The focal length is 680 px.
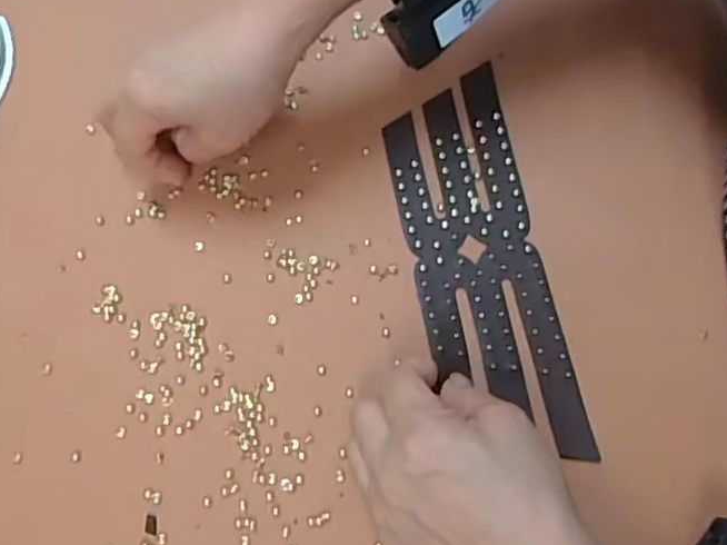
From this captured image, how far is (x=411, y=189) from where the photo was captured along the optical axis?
37.8 cm

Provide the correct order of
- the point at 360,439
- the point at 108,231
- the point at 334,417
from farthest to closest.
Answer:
the point at 108,231
the point at 334,417
the point at 360,439

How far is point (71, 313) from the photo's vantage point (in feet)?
1.193

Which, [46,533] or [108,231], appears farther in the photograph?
[108,231]

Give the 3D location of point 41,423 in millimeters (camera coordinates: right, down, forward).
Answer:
(-164, 77, 347)

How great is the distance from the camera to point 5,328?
1.184ft

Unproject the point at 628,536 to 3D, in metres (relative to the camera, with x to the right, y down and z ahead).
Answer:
(0.128, 0.127, 0.327)

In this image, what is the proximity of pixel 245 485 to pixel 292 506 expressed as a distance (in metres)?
0.026

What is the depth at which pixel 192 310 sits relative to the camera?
0.362 m

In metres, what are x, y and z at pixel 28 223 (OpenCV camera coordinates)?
(-0.188, -0.028, 0.380)

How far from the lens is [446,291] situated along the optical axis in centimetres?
35.8

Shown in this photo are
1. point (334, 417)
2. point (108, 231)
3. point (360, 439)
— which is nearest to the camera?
point (360, 439)

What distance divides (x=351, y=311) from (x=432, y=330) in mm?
44

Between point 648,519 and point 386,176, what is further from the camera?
point 386,176

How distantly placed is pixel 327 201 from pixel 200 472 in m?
0.157

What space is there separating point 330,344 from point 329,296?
0.086 ft

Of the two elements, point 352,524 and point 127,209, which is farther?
point 127,209

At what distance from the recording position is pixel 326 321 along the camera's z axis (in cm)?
35.8

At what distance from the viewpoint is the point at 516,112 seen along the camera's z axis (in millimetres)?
389

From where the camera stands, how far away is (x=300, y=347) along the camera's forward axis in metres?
0.355

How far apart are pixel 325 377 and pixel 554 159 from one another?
17.5 cm

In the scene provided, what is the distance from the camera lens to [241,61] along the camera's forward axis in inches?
12.31

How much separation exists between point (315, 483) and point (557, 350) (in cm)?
13.9
